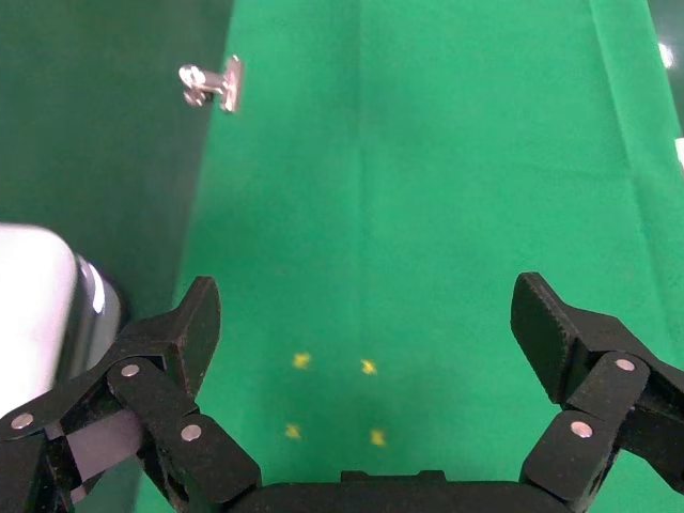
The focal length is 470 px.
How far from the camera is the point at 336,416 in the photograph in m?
0.425

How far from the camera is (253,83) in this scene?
1.741 ft

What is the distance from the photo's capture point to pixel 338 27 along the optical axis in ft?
1.889

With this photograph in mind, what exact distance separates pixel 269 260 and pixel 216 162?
126 mm

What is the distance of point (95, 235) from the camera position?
0.482 meters

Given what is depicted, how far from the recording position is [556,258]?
1.630 feet

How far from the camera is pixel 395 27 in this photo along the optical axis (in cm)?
58.8

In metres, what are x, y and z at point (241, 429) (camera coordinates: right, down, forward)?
(-0.091, 0.155, 0.415)

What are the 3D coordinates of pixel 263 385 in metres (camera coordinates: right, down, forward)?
(-0.073, 0.119, 0.429)

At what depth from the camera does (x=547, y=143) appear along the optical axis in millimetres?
546

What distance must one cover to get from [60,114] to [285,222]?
0.302 meters

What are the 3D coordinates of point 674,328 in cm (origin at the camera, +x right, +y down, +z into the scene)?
(34.4, 7.5, 48.0)

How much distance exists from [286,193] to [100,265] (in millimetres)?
204

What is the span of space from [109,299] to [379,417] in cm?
28.6

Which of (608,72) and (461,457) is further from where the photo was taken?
(608,72)

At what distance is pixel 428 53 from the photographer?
0.578m

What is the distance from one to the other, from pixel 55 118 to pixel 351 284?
39.4cm

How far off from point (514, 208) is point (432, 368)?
20.0 centimetres

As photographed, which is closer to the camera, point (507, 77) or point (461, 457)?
point (461, 457)

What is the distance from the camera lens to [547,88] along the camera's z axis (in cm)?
57.7
